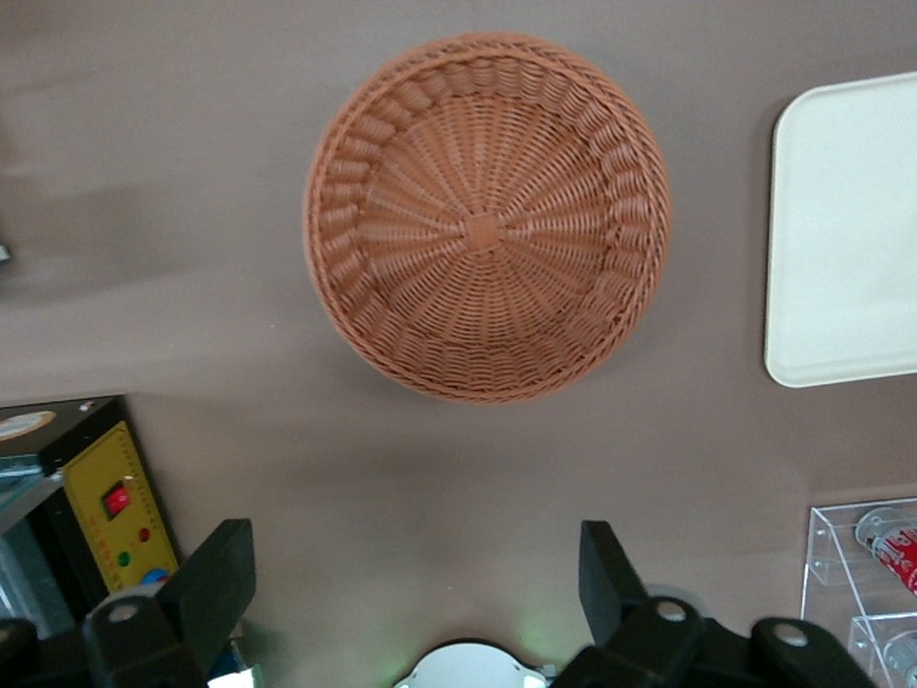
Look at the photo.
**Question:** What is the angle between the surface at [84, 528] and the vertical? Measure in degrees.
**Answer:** 1

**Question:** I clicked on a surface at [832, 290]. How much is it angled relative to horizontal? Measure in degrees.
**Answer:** 0

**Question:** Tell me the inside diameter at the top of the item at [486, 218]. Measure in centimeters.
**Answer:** 27

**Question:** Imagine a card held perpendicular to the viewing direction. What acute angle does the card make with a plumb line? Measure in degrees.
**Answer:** 71

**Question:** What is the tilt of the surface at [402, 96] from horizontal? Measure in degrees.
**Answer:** 59

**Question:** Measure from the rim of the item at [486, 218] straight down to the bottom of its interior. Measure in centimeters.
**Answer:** 5

